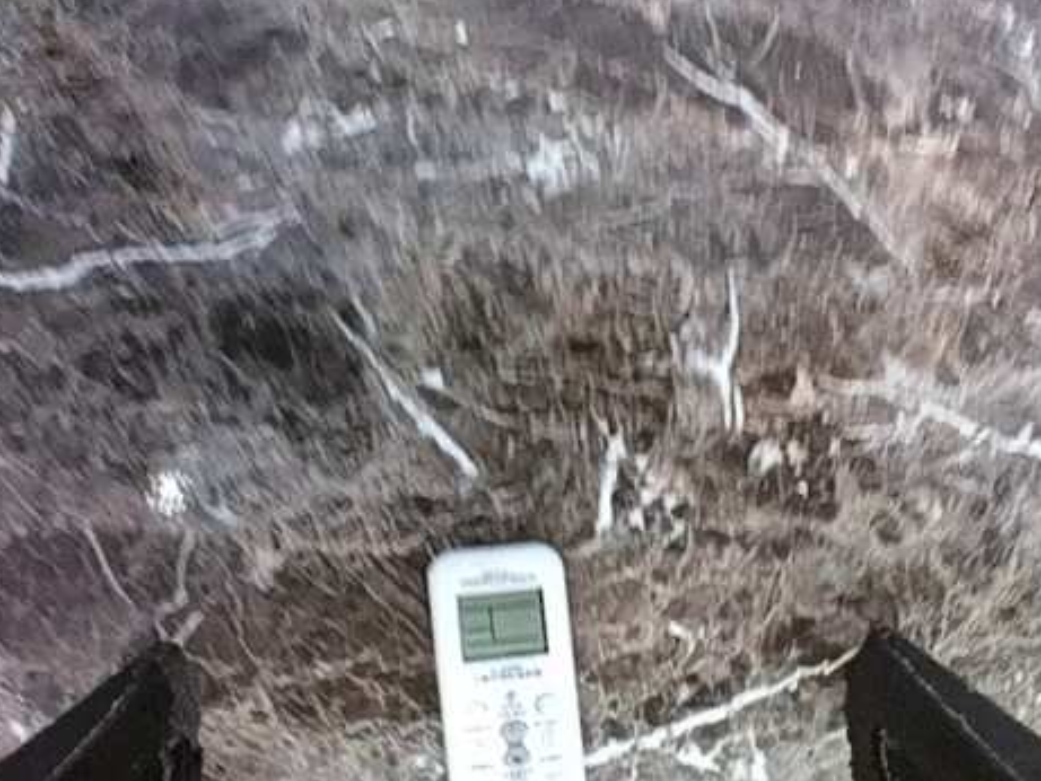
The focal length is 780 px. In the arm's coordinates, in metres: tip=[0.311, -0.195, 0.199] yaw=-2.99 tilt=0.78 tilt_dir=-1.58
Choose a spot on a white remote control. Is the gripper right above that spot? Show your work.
White remote control: pixel (497, 599)
Spot straight below the gripper: (448, 607)
Error right in the picture ≈ 0.018 m
Error up in the picture ≈ 0.002 m
Picture right, in the arm's axes = (cos(yaw), sin(yaw)) = (cos(-2.99), sin(-2.99)) = (-0.989, -0.151)
Picture up, in the arm's axes = (-sin(yaw), cos(yaw)) = (0.151, -0.989)
Move = error right × picture right + error up × picture up = 0.018 × (-0.989, -0.151) + 0.002 × (0.151, -0.989) = (-0.017, -0.005) m
Target = tip + move = (0.311, -0.195) + (-0.017, -0.005) = (0.294, -0.200) m
Distance to move = √((-0.017)² + (-0.005)²) = 0.018 m
Lined up (within 0.02 m)? 0.018 < 0.02, so yes
